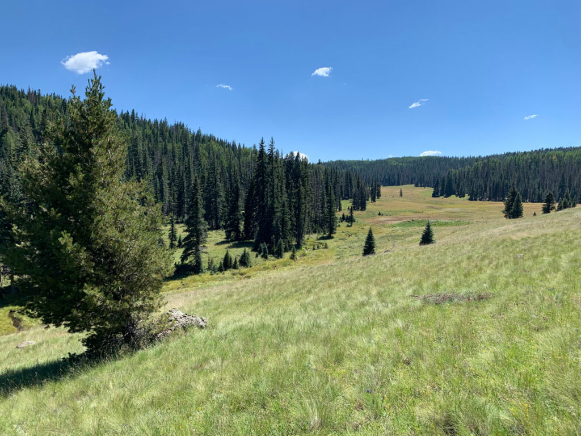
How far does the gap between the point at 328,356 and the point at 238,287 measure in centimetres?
1945

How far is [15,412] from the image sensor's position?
527 centimetres

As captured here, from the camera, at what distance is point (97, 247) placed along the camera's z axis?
26.9 feet

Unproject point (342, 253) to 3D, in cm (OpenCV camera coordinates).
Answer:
(936, 633, 4600)

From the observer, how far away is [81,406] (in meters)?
4.90

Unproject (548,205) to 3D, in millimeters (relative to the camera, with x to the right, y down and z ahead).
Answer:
(67273, -3323, 67125)

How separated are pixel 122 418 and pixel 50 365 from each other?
9201mm

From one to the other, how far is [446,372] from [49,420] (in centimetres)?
665

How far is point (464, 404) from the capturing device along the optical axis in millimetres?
2879

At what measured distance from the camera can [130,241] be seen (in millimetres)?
8633

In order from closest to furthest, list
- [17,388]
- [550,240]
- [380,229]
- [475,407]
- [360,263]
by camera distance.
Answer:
1. [475,407]
2. [17,388]
3. [550,240]
4. [360,263]
5. [380,229]

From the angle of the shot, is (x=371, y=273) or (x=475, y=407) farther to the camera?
(x=371, y=273)

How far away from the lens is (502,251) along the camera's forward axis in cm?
1545

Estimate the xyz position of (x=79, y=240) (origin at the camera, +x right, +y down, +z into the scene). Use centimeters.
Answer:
(-681, 74, 830)

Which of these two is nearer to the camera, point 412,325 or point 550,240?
point 412,325

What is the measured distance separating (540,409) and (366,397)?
1.81m

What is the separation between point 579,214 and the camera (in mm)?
31953

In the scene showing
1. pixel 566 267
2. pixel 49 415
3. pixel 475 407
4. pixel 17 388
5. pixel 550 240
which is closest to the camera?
pixel 475 407

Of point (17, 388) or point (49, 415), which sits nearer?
point (49, 415)

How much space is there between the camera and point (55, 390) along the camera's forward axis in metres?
6.23

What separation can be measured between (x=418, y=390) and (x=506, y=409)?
3.22 ft

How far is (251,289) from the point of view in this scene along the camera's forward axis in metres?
20.1

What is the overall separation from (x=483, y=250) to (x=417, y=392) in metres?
18.2
